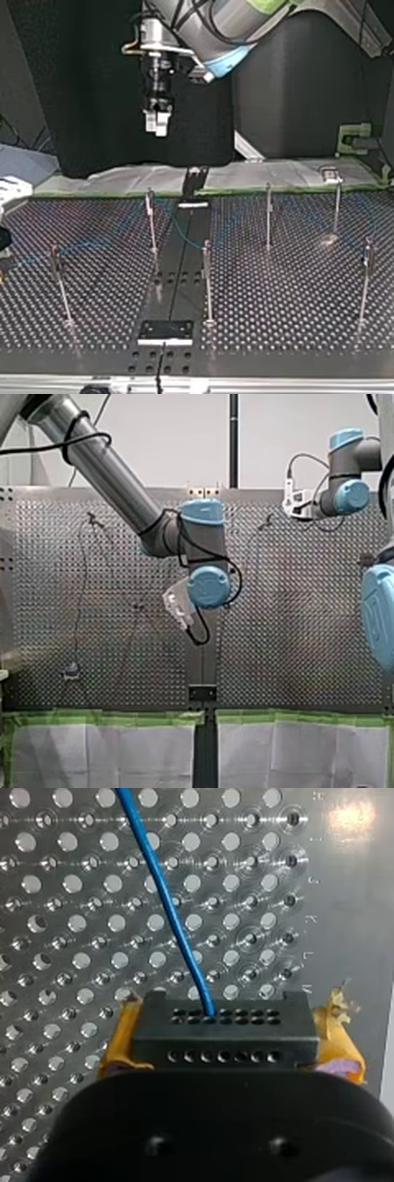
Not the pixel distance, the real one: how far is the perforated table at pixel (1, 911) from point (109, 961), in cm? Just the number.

6.3

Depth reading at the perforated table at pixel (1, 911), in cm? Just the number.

27.2

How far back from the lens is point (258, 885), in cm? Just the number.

28.4

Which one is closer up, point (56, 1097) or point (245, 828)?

point (245, 828)

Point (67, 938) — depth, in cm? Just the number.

28.9

